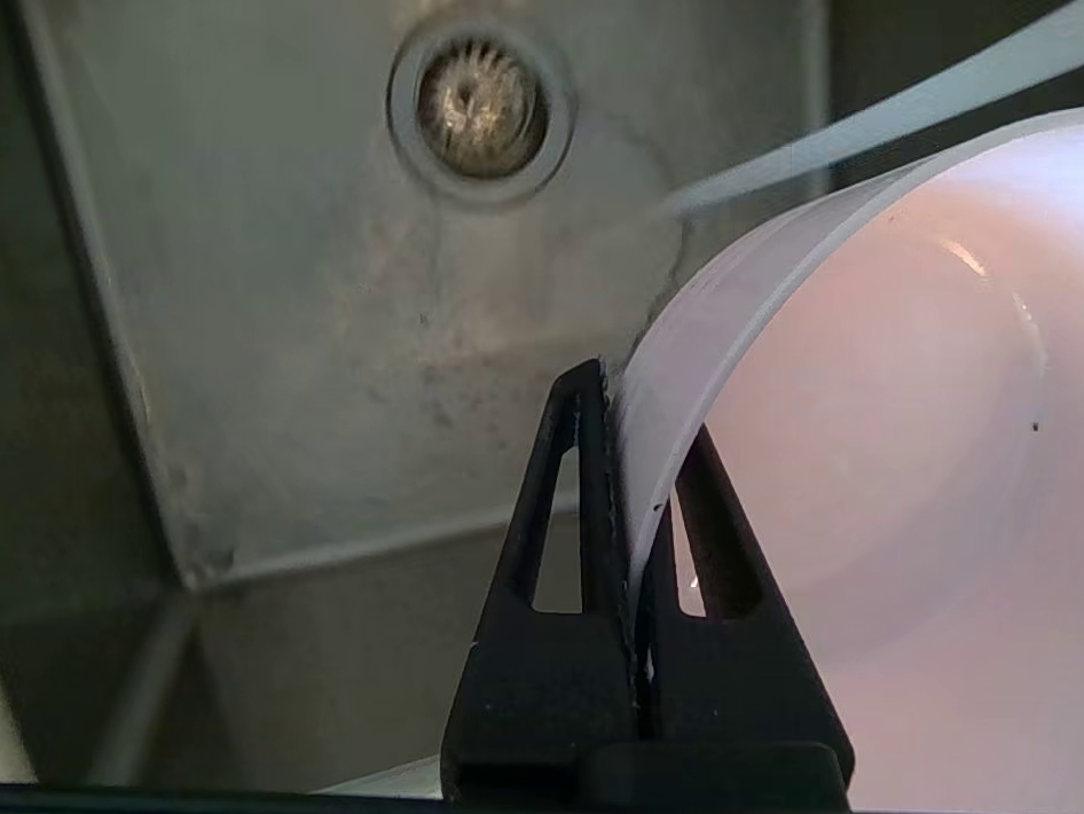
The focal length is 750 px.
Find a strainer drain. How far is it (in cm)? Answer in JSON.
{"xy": [476, 87], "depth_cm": 46.1}
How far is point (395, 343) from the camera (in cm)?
47.8
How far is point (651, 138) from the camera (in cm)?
50.1
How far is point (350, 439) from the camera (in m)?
0.48
